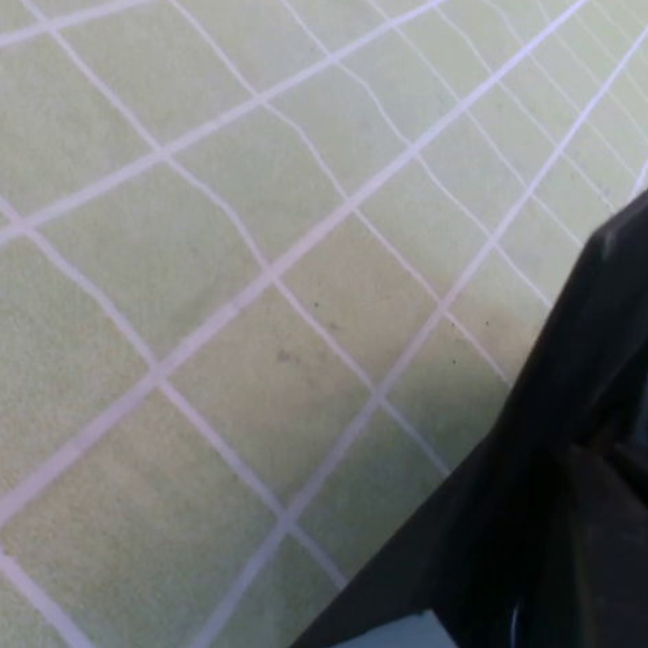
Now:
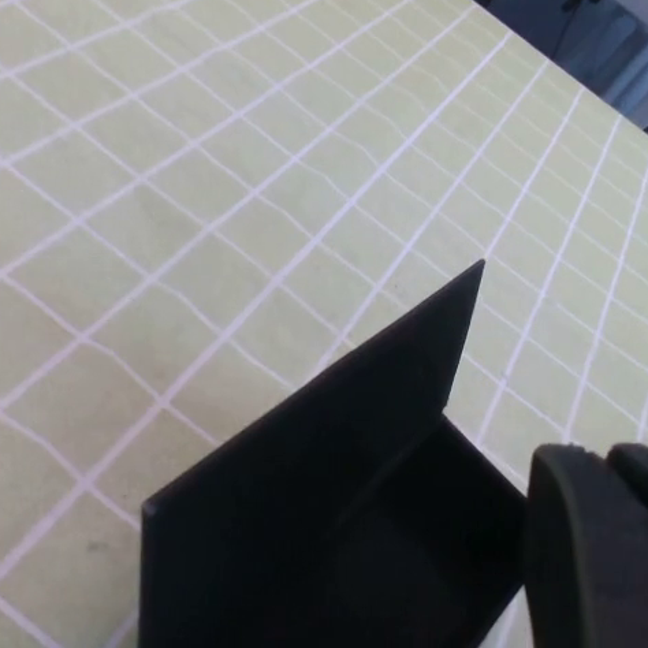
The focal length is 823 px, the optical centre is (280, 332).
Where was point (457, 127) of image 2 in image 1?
[613, 16]
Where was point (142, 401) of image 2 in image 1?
[332, 196]
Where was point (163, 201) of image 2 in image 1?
out of view
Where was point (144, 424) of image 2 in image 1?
[334, 224]
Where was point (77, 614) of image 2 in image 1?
[268, 436]
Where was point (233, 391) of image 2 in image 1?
[425, 217]
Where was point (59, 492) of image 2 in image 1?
[244, 277]
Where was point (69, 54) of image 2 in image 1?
out of view
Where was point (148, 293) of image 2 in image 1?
[333, 72]
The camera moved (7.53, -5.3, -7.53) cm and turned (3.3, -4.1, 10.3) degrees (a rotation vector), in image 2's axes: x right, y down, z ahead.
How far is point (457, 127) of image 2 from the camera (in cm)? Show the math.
Same point in image 1: (613, 16)
Lens distortion: small
Corrected for the turn = (613, 16) rotated by (-3.3, 4.1, -10.3) degrees = (616, 1)
Shift in x = 616 - 457 = 159 px
Pixels from centre = 616 - 280 = 336 px
Depth = (focal length · move right - pixels from centre · move ahead) / shift = (823 · 7.53 - 336 · (-7.53)) / 159 = (6197.19 - (-2530.08)) / 159 = 8727.27 / 159 = 54.9 cm
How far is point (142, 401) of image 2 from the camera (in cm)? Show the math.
Same point in image 1: (332, 196)
Lens distortion: small
Corrected for the turn = (332, 196) rotated by (-3.3, 4.1, -10.3) degrees = (370, 231)
Shift in x = 370 - 142 = 228 px
Pixels from centre = 370 - 280 = 90 px
Depth = (focal length · move right - pixels from centre · move ahead) / shift = (823 · 7.53 - 90 · (-7.53)) / 228 = (6197.19 - (-677.7)) / 228 = 6874.89 / 228 = 30.2 cm
